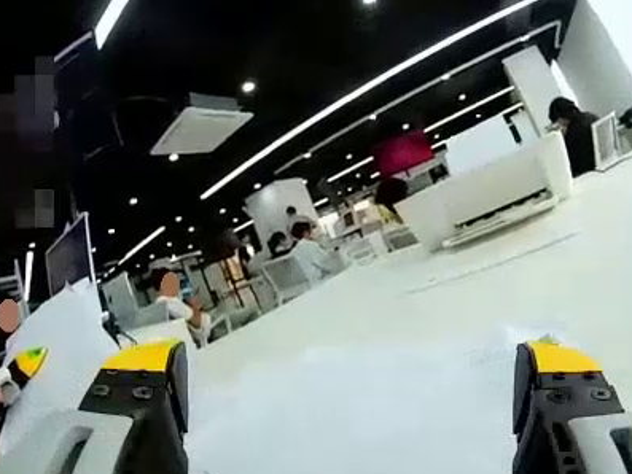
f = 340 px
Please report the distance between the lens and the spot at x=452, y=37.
approximately 329.7 centimetres
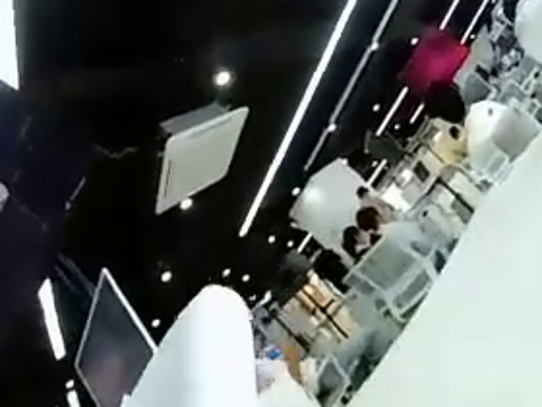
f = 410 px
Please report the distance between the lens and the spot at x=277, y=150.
approximately 500.6 centimetres
